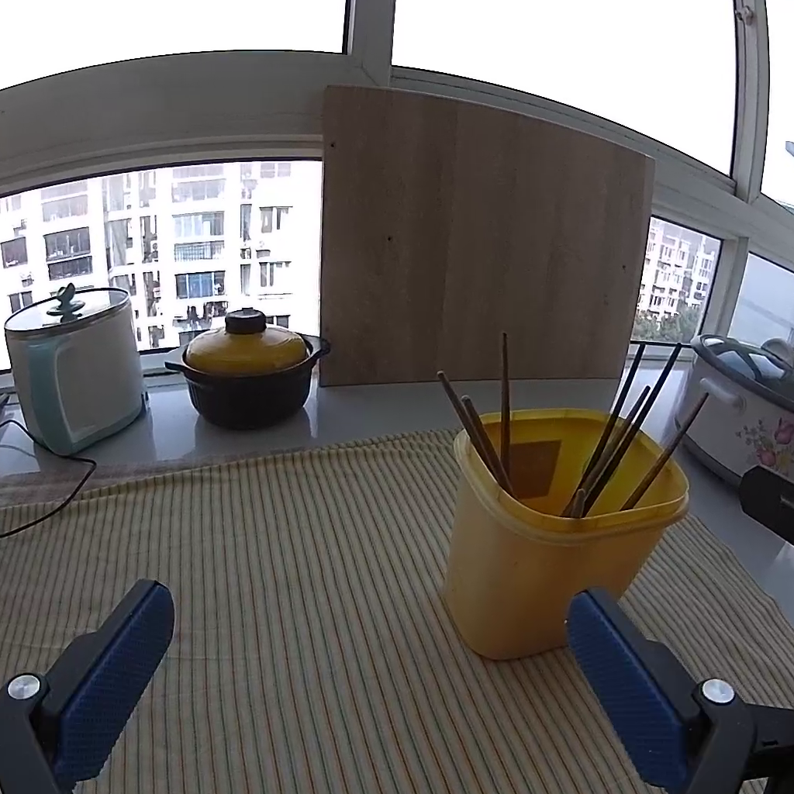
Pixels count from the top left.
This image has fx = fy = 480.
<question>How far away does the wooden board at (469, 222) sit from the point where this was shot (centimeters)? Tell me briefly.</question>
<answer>The wooden board at (469, 222) sits 58.9 cm from the camera.</answer>
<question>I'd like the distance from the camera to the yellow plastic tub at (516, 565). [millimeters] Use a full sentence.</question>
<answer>Measured from the camera, the yellow plastic tub at (516, 565) is 244 mm away.</answer>
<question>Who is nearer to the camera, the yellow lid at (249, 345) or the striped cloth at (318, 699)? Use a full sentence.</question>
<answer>Depth-wise, of the yellow lid at (249, 345) and the striped cloth at (318, 699), the nearer is the striped cloth.</answer>
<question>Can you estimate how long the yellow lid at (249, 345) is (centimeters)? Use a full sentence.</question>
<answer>The true length of the yellow lid at (249, 345), not its pixel size, is 13.8 cm.</answer>
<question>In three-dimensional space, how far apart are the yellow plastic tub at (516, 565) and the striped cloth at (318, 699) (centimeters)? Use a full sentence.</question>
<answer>The vector from the yellow plastic tub at (516, 565) to the striped cloth at (318, 699) has a length of 15.0 cm.</answer>
